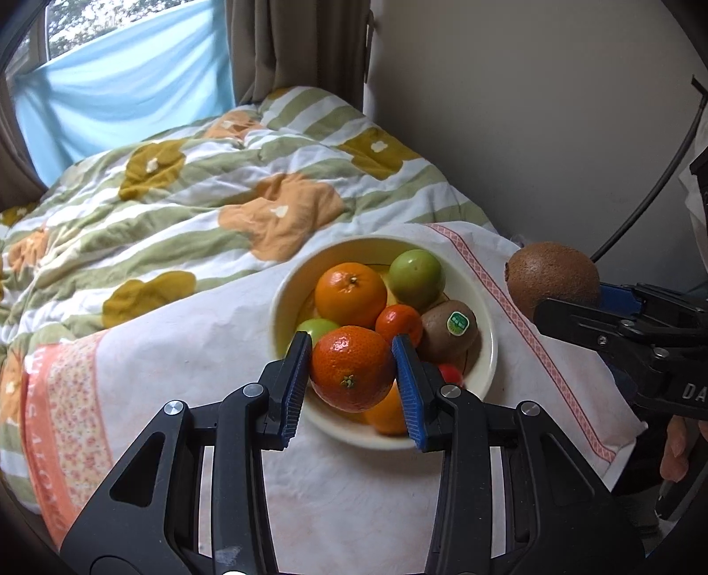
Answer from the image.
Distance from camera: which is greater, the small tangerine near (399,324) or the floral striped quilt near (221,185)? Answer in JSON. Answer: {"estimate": "floral striped quilt"}
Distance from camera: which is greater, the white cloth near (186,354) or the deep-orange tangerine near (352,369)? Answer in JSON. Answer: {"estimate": "white cloth"}
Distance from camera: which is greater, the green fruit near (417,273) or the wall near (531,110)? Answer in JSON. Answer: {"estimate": "wall"}
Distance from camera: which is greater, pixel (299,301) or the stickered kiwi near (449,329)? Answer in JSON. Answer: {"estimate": "pixel (299,301)"}
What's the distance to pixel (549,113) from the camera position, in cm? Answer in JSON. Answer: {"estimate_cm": 48.4}
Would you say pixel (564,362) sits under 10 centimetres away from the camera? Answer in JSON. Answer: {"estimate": false}
